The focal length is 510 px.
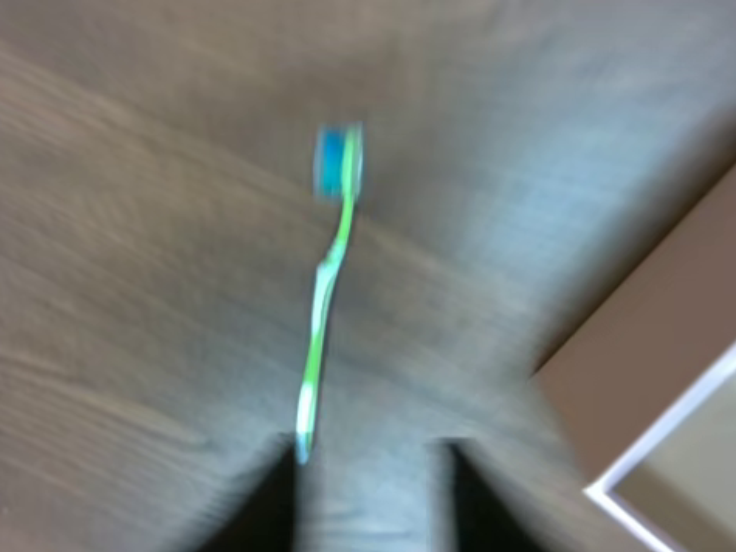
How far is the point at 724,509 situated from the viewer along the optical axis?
278mm

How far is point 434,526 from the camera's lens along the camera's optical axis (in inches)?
11.91

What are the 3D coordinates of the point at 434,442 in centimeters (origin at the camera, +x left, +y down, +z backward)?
(-3.9, 9.7, -29.1)

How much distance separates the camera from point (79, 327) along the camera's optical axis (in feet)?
0.997

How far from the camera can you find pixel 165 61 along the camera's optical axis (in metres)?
0.268

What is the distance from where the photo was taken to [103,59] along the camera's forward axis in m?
0.271

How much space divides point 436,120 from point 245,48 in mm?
105

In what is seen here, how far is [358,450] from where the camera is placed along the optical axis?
298 mm

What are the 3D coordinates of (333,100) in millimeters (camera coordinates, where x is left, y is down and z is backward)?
(17, -91, -261)

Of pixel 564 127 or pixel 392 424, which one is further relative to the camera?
pixel 392 424

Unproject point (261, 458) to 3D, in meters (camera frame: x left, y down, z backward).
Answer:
(0.065, 0.111, -0.306)

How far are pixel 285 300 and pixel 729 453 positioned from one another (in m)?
0.260

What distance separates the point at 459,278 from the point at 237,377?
0.463ft

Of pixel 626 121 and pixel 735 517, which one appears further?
pixel 735 517

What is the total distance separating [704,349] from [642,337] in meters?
0.037

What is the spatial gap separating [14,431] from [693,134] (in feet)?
1.413

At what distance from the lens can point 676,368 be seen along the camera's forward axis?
185 mm

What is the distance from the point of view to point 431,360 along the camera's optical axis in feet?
0.924

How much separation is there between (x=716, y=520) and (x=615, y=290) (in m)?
0.150

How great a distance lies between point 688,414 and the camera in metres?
0.270

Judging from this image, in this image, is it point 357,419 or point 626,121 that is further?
point 357,419
